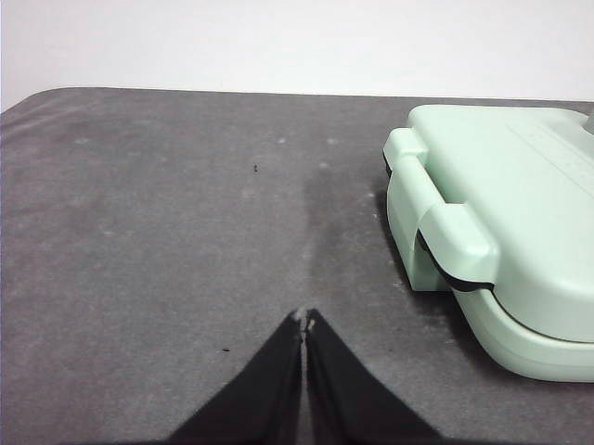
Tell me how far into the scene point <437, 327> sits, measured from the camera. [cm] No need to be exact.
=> Point <437, 327> sits about 28 cm away.
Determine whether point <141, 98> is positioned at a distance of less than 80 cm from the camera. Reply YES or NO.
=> YES
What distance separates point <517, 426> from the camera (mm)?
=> I'd estimate 220 mm.
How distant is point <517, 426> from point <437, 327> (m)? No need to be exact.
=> 0.07 m or so.
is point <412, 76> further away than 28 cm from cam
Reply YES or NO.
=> YES
